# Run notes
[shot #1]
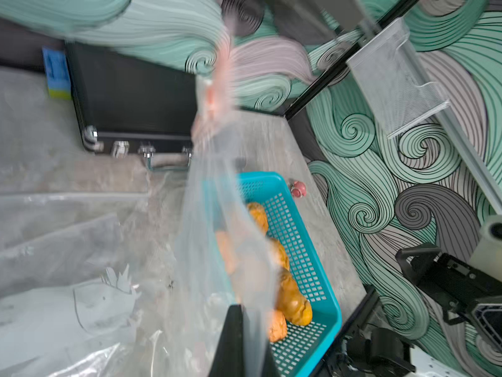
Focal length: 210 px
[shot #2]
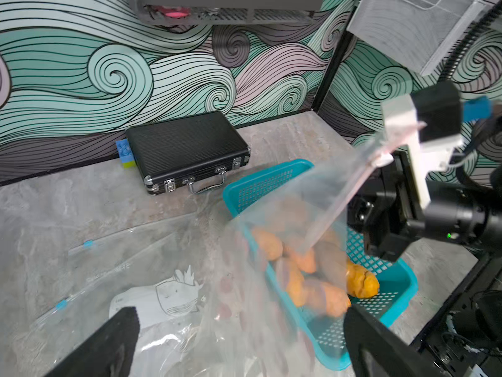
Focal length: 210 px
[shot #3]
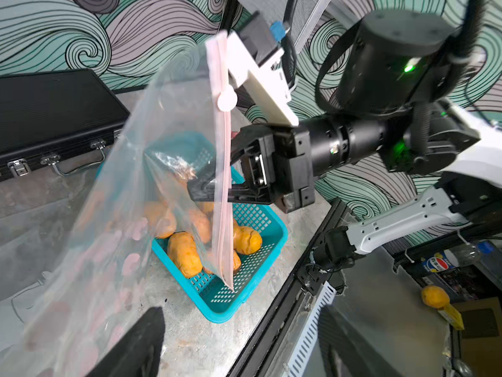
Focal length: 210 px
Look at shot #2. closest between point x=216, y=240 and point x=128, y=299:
Point x=128, y=299.
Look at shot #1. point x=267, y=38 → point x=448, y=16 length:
495 millimetres.
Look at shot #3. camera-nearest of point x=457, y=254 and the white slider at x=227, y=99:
The white slider at x=227, y=99.
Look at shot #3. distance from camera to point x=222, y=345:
413 millimetres.
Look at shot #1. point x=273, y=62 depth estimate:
669 millimetres.
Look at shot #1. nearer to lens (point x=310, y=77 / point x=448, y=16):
Point x=448, y=16.
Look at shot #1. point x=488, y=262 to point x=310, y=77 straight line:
710 millimetres.
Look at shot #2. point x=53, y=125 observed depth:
484 millimetres.
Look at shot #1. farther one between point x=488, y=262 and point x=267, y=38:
Point x=267, y=38.
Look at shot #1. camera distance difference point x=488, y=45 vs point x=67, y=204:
238 millimetres.
